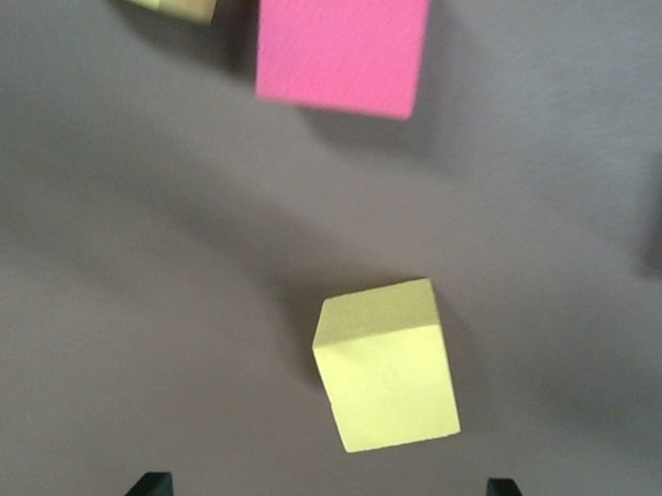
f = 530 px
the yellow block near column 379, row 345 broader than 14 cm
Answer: Nope
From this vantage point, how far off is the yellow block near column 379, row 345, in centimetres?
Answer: 24.3 cm
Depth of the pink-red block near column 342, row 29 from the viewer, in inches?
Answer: 7.5 in
